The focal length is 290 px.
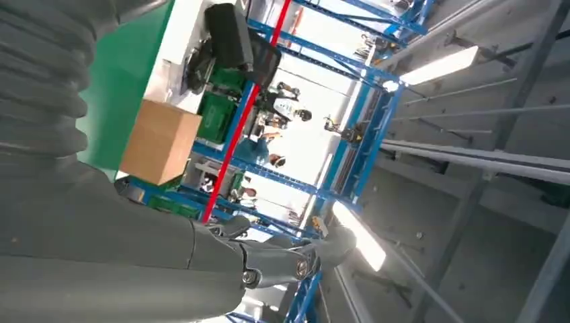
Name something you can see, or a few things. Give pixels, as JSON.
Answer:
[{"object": "cardboard box", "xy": [160, 142]}]

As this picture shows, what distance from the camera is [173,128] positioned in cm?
78.5

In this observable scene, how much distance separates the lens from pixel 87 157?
621mm

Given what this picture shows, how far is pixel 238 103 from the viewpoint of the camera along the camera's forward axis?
2.518 m

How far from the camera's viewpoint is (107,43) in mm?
545
